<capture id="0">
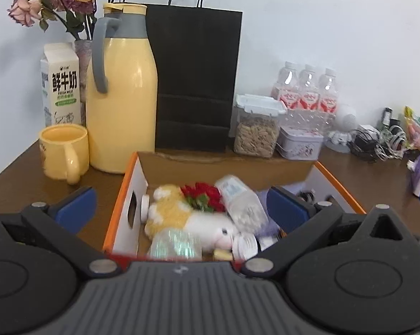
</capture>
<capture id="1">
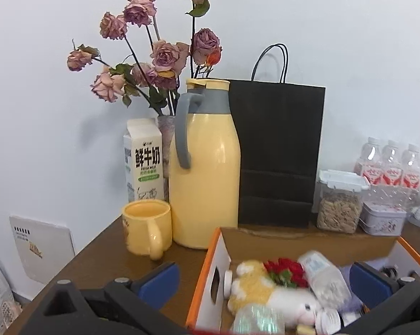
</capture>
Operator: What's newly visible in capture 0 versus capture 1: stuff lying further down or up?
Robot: Down
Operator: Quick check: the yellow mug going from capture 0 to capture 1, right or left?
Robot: Right
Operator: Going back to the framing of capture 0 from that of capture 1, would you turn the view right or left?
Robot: Right
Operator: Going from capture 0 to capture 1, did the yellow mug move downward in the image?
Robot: Yes
